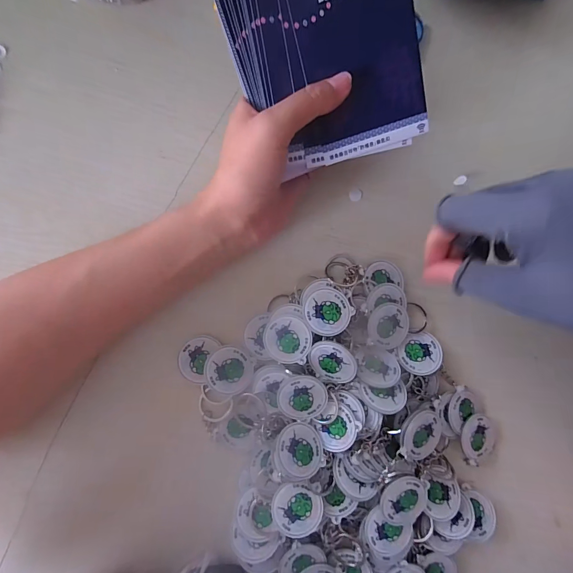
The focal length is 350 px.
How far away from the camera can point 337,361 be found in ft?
0.769

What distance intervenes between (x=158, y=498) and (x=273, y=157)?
9.37 inches

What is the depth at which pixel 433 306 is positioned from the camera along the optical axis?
0.884 ft

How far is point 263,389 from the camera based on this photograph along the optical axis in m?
0.246

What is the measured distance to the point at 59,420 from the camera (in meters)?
0.238

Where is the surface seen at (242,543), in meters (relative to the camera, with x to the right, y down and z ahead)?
(-0.029, 0.170, 0.236)

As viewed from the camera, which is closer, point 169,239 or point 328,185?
point 169,239

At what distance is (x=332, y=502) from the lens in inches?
9.46

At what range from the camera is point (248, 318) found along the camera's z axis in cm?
25.5

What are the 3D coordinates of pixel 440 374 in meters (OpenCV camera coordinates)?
(0.118, 0.067, 0.269)

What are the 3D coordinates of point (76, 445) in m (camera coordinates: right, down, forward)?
(-0.142, 0.108, 0.243)

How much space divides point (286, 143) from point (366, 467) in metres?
0.212

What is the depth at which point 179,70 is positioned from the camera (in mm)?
258

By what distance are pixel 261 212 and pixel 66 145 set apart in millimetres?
152

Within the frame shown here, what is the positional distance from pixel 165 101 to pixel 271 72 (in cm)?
9.8

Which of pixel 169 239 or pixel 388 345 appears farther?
pixel 388 345

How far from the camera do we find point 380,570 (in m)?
0.249

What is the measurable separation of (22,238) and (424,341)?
11.36 inches

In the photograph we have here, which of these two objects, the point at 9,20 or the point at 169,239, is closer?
the point at 169,239

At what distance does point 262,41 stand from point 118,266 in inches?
5.88

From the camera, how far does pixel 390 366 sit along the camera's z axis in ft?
0.814
